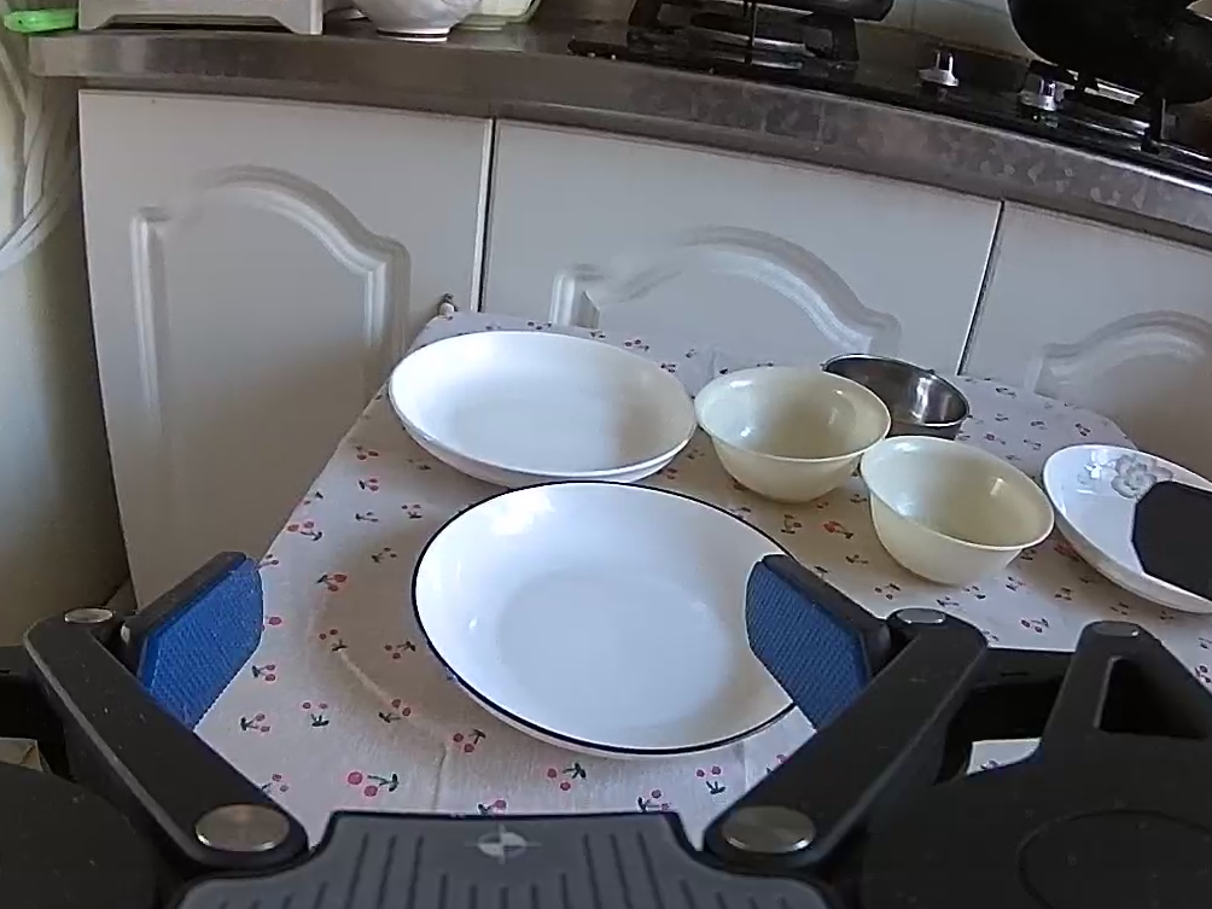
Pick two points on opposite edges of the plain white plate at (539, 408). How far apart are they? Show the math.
Physical size ≈ 17.0 cm
Edge pixels: (392, 407), (693, 407)
Size in the image = 693 - 392 = 301 px
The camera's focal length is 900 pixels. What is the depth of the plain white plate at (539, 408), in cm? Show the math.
Depth = focal length × physical size / size in the image = 900 × 17.0 / 301 = 50.8 cm
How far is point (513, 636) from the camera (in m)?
0.355
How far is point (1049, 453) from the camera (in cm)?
52.1
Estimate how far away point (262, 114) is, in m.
0.693
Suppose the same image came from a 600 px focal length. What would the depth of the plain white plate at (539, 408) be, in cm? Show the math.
Depth = focal length × physical size / size in the image = 600 × 17.0 / 301 = 33.9 cm
